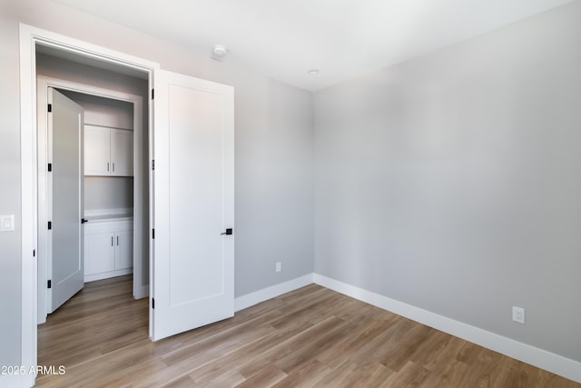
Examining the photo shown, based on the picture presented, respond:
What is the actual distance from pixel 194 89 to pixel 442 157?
2509 mm

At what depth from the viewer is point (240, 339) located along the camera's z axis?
2.50 meters

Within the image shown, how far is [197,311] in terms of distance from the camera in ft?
8.73

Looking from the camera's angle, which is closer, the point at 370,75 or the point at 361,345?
the point at 361,345

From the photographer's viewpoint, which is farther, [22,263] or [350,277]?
[350,277]

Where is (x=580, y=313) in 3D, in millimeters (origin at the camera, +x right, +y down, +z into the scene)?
(2105, 870, 1956)

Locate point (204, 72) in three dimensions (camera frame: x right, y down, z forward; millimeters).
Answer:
(-897, -1271, 2816)

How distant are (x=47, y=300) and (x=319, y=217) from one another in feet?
10.7

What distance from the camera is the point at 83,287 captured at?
146 inches

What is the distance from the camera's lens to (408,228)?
2.92 meters

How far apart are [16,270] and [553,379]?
3.88 meters

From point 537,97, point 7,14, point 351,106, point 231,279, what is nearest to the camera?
point 7,14

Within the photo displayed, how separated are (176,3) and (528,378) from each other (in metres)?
3.81

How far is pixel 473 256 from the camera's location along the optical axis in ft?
8.05

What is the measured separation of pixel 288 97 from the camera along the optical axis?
11.8 feet

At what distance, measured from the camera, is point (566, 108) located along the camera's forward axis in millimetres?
2000

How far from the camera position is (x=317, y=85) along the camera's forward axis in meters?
3.67

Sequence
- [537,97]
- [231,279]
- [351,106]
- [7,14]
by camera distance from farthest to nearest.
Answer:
[351,106] > [231,279] > [537,97] > [7,14]

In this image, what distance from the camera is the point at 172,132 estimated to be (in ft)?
8.18

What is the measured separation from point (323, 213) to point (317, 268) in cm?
82

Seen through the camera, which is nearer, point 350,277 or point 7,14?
point 7,14

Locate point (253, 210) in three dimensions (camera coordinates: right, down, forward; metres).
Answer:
(-0.45, 0.20, 3.27)

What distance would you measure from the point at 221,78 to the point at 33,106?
163 cm
